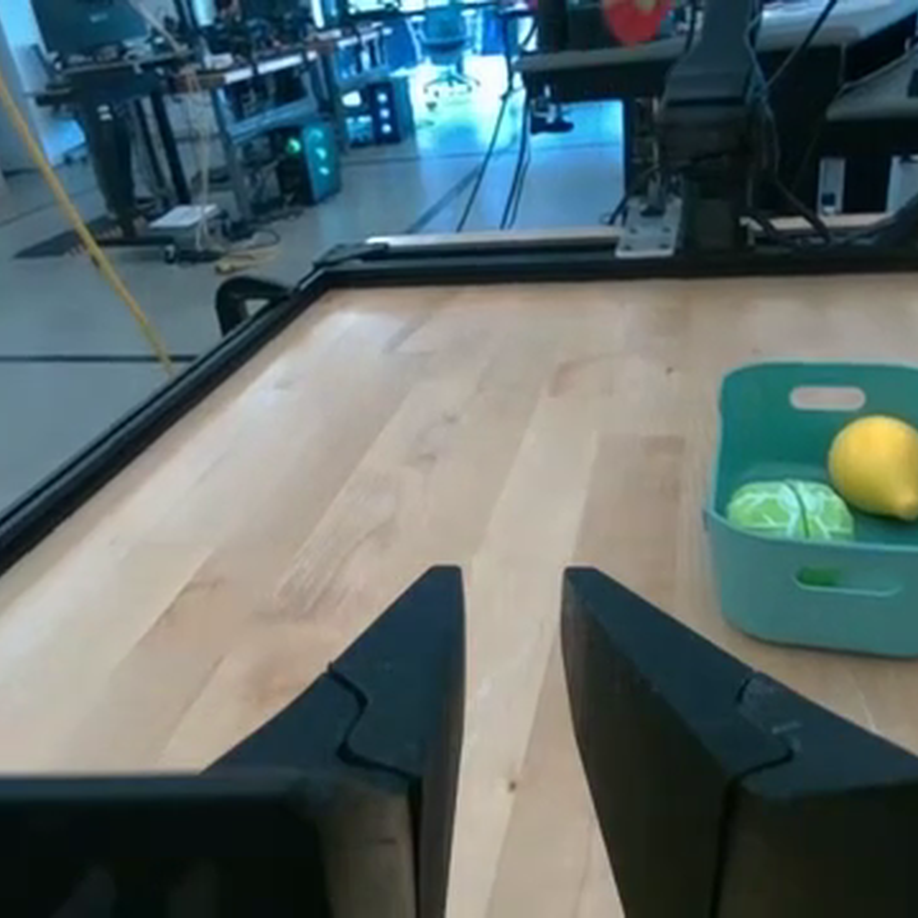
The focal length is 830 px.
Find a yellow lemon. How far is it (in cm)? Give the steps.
Pixel: (881, 460)
Opposite edges: (871, 510), (891, 418)
Apparent span = √((891 - 871)² + (510 - 418)²) = 94 px
Real span ≈ 4.4 cm
Depth = focal length · real span / apparent span = 830 · 4.4 / 94 = 38.9 cm
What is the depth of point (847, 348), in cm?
55.7
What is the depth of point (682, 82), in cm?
65.4
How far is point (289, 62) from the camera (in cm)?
447.1
